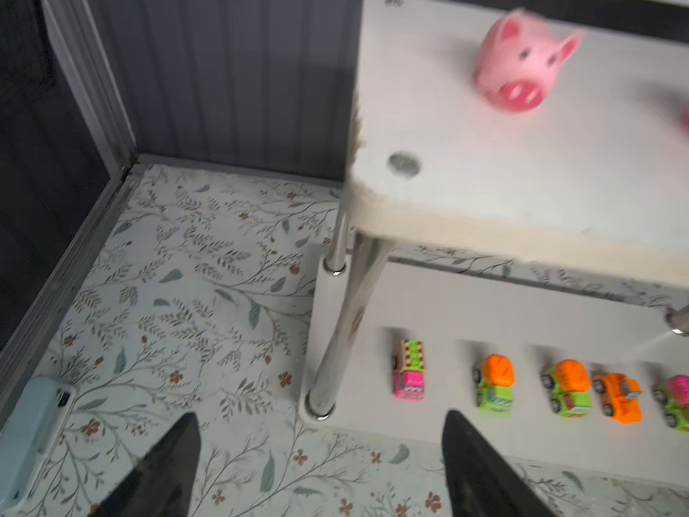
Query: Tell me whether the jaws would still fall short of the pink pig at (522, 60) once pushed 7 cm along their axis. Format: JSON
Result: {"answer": true}
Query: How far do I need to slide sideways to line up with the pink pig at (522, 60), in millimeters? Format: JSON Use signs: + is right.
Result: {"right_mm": 84}
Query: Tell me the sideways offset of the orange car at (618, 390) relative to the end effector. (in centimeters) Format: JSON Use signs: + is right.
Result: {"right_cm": 31.9}
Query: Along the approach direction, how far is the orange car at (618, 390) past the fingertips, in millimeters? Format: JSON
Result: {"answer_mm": 187}
